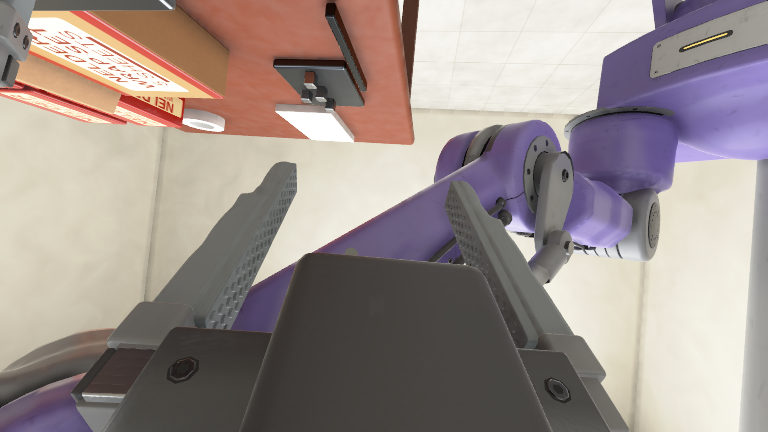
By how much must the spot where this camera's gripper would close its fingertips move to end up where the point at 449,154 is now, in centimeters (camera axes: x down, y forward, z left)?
(-4.1, 12.2, -6.7)

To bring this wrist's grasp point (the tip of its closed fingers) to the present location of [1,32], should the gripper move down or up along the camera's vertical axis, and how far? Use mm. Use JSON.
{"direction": "up", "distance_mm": 40}

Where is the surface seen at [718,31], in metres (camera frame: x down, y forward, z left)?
(-0.221, 0.373, -0.400)

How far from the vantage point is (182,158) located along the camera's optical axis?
116.14 inches

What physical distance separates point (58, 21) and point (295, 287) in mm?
531

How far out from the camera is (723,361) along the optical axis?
1.718m

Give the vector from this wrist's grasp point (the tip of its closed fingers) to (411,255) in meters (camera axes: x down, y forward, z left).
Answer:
(0.039, 0.013, -0.021)

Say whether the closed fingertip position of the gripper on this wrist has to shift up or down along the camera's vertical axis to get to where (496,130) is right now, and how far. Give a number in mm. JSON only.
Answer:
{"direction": "up", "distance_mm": 62}

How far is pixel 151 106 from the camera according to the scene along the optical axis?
698 mm

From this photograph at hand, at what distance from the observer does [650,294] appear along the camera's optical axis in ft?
7.564

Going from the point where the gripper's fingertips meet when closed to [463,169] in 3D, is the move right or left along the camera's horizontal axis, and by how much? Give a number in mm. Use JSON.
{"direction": "right", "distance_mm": 67}

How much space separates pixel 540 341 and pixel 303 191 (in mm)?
2812

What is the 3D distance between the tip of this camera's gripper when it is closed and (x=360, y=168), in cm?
258.8

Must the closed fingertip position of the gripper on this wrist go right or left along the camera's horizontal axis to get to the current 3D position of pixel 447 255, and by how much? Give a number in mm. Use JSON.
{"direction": "right", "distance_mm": 46}

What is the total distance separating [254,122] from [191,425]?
1073 mm

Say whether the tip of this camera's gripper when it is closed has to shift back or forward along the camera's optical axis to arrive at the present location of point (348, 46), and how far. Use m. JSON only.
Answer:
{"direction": "forward", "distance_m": 0.317}

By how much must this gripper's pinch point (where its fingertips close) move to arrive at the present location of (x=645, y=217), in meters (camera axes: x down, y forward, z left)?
(0.018, 0.273, -0.375)

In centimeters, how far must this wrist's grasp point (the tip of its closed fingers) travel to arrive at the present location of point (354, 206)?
255.6

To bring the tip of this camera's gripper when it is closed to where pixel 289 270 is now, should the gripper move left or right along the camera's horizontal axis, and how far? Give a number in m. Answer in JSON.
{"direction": "left", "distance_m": 0.041}

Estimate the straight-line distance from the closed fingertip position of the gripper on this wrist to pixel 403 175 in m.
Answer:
2.525
